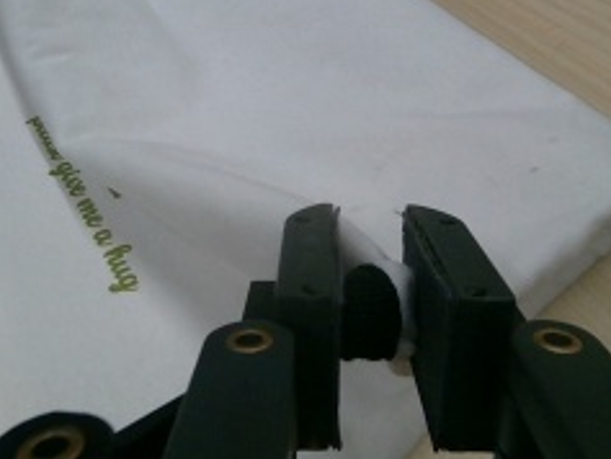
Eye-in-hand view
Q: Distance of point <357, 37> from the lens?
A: Looks like 20.3 cm.
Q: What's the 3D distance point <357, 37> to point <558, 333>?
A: It's about 15.6 cm.
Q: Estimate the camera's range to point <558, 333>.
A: The depth is 7.2 cm.
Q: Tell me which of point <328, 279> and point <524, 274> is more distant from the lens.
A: I think point <524, 274>.
